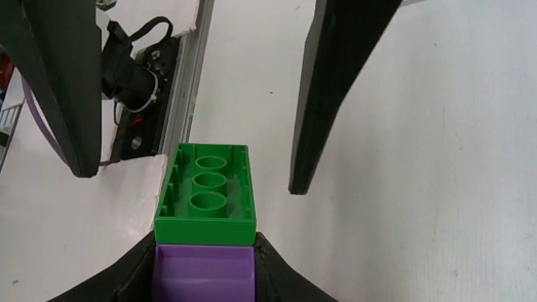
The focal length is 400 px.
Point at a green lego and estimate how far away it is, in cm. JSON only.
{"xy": [206, 201], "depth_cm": 14.1}
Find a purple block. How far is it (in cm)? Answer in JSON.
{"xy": [204, 284], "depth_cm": 12.1}
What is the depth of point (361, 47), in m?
0.104
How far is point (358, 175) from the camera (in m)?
0.377
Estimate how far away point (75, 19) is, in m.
0.129
